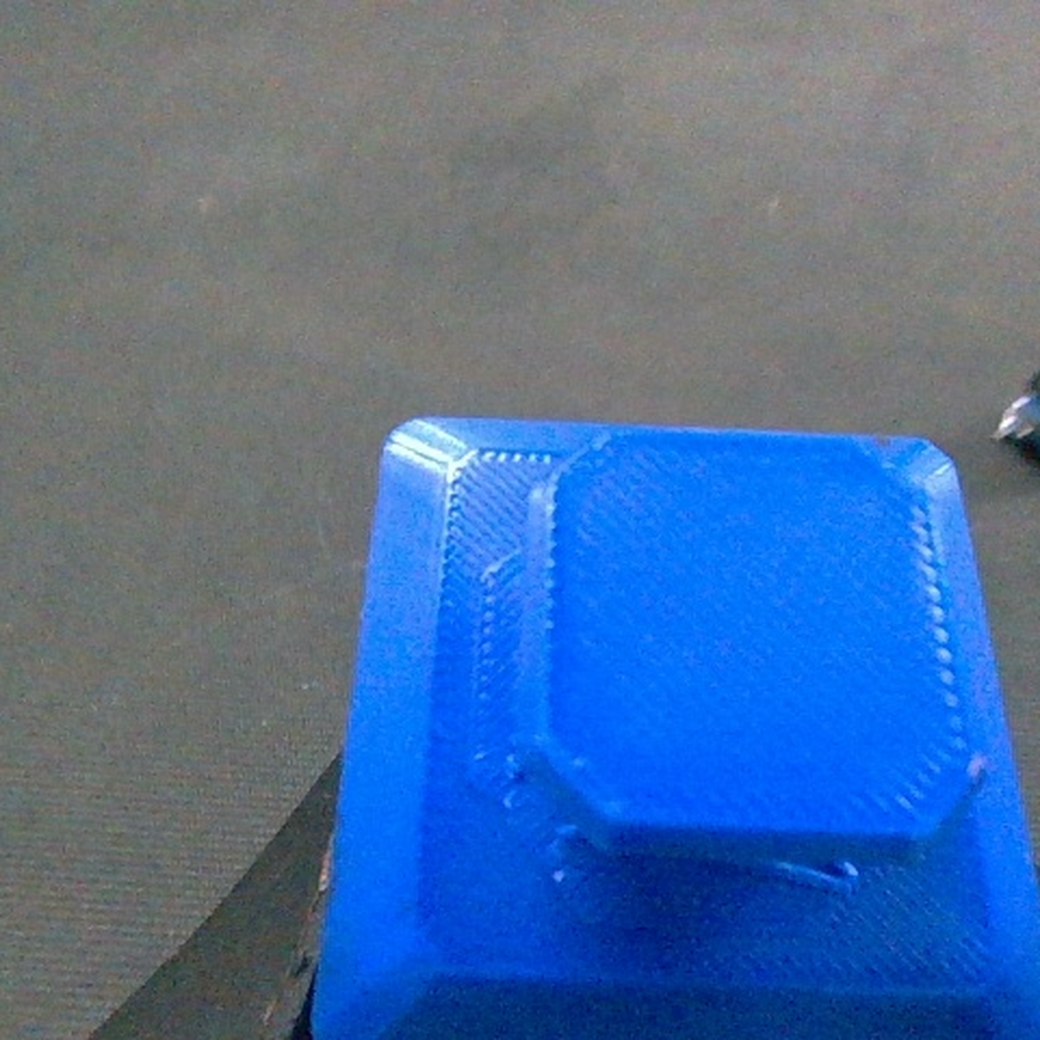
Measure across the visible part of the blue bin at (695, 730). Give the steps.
Actual size ≈ 4.5 cm
Opposite edges: (349, 730), (1004, 730)
Apparent size = 1004 - 349 = 655 px
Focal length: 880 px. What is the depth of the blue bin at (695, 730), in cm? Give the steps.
Distance from the camera = focal length · actual size / apparent size = 880 · 4.5 / 655 = 6.0 cm
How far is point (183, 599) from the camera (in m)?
0.300
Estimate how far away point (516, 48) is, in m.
0.582
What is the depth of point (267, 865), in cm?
7.0
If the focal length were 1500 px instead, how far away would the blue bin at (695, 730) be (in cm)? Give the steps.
Distance from the camera = focal length · actual size / apparent size = 1500 · 4.5 / 655 = 10.3 cm
